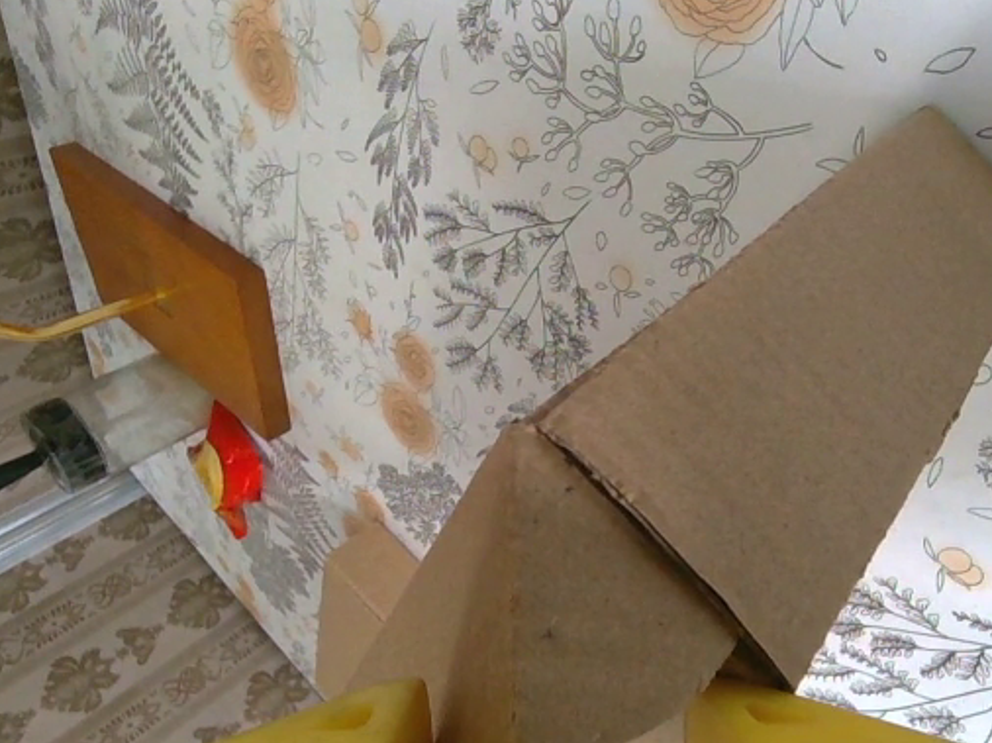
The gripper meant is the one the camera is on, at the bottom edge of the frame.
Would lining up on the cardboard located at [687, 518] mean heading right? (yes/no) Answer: Yes.
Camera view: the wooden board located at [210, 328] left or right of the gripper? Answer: Left.
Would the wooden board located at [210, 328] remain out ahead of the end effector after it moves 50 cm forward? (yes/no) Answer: No.
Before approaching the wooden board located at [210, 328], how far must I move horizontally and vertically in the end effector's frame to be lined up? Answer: 20.4 cm left, then 7.1 cm down.
